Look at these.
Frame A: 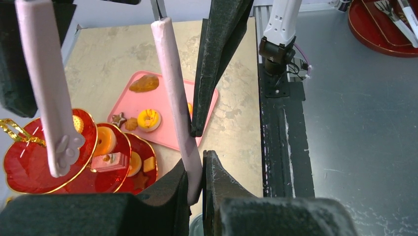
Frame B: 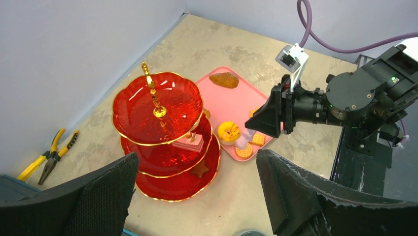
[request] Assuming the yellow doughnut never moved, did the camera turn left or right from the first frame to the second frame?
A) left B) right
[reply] A
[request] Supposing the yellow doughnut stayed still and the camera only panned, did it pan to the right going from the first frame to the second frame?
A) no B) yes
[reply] A
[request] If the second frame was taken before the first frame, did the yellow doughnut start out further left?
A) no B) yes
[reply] A
